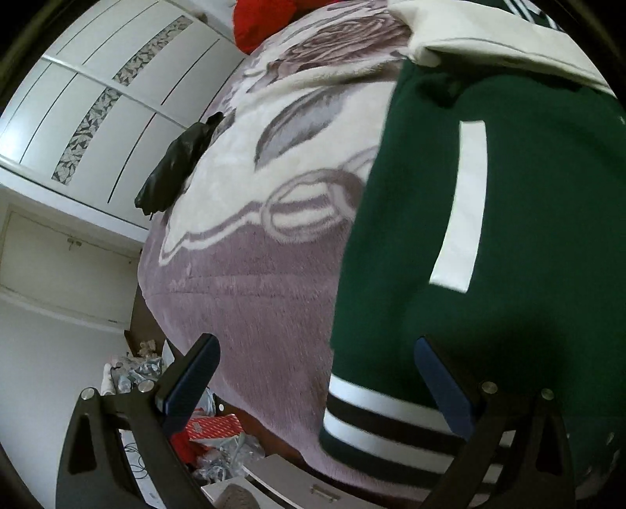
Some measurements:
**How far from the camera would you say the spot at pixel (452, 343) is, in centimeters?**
10.3 centimeters.

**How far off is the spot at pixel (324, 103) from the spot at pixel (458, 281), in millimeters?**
289 millimeters.

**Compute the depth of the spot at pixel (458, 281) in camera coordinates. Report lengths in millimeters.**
115 millimeters.

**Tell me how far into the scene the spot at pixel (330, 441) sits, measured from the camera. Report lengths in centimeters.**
12.0 centimeters.

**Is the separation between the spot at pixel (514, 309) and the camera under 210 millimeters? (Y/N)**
Y.

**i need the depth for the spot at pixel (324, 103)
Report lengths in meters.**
0.276 meters.

